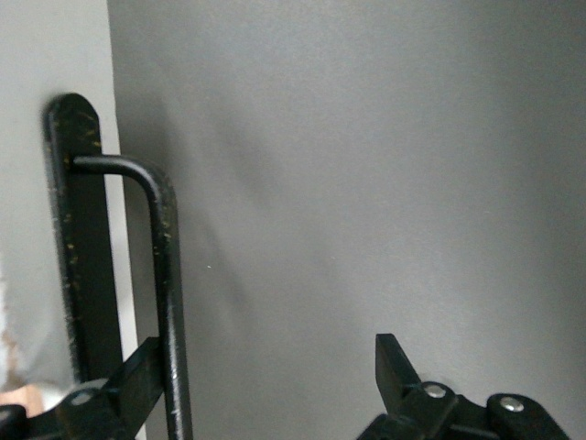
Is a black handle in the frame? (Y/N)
Y
